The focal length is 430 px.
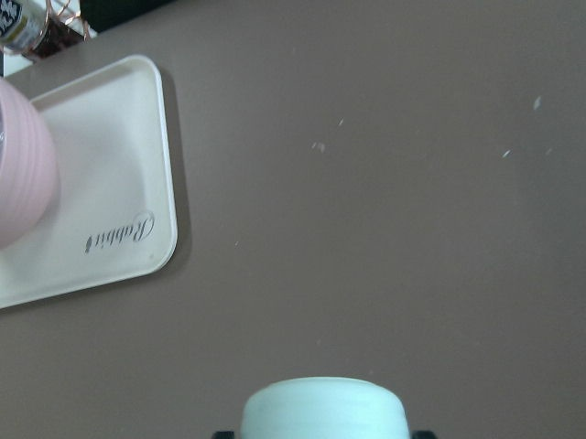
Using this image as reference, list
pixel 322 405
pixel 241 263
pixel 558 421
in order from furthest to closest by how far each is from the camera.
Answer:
pixel 241 263
pixel 558 421
pixel 322 405

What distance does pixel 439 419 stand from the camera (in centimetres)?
30.3

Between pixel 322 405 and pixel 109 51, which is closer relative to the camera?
pixel 322 405

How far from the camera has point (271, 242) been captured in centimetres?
36.2

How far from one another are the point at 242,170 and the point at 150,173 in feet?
0.319

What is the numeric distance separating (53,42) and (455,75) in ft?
1.408

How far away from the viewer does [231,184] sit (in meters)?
0.381

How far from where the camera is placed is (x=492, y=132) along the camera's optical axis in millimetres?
306

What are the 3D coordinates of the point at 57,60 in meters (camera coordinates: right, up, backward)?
(-0.262, 0.179, -0.471)

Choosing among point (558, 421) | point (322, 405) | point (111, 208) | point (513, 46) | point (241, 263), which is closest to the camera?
point (322, 405)

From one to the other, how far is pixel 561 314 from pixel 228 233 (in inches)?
10.22

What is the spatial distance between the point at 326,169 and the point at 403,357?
0.515ft

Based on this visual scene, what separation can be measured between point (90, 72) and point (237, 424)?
38.1cm

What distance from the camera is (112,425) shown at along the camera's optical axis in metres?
0.406

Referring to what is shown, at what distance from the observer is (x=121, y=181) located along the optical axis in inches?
16.66

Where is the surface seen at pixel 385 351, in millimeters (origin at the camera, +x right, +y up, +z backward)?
(69, -98, -321)

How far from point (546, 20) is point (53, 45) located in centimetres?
48.3

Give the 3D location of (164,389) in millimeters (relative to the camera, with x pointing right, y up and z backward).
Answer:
(-118, -153, -388)

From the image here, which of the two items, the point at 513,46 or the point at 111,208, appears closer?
the point at 513,46

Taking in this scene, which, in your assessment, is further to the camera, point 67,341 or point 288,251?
point 67,341

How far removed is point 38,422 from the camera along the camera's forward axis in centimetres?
44.0

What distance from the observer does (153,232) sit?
40.1 centimetres

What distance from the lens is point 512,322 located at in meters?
0.292
